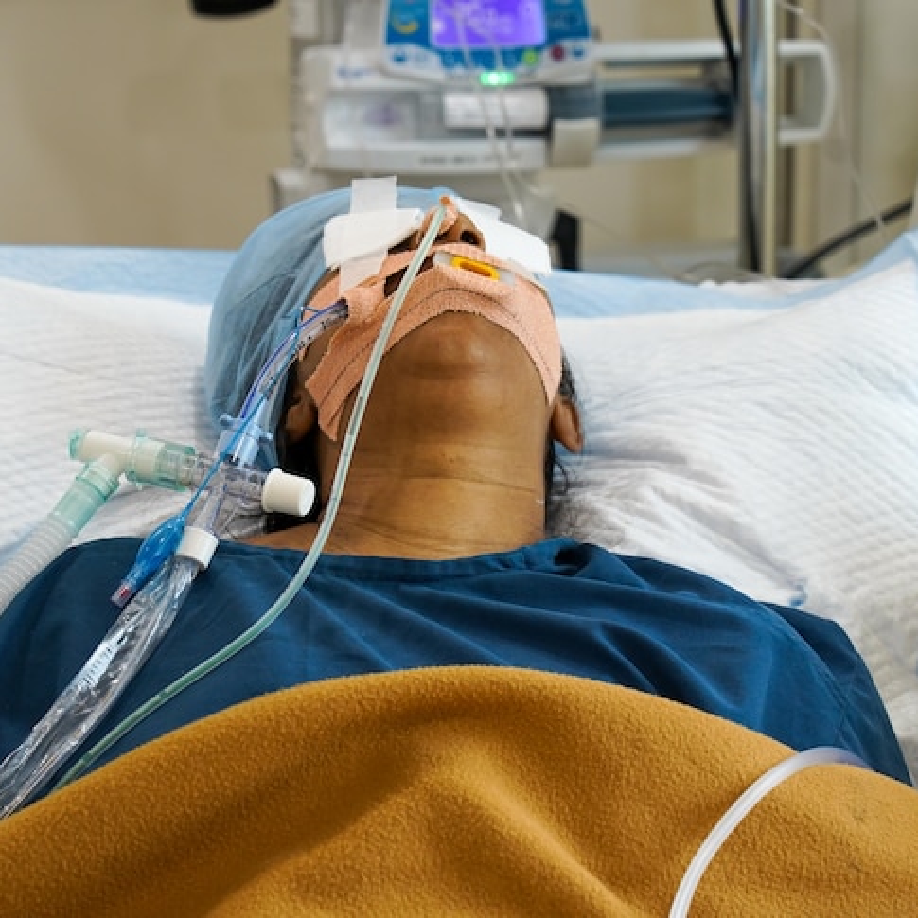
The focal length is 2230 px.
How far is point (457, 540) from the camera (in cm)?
103.5
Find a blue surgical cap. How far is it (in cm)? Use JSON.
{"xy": [273, 296], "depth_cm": 111.5}
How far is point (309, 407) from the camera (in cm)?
107.7
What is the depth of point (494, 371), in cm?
103.8
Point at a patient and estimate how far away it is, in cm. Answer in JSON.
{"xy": [371, 578], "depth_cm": 99.5}
